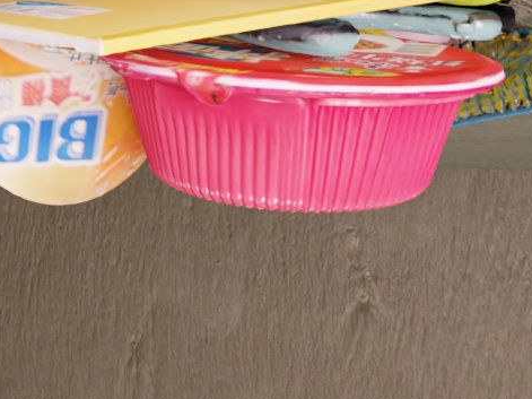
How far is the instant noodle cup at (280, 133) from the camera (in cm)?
49.2
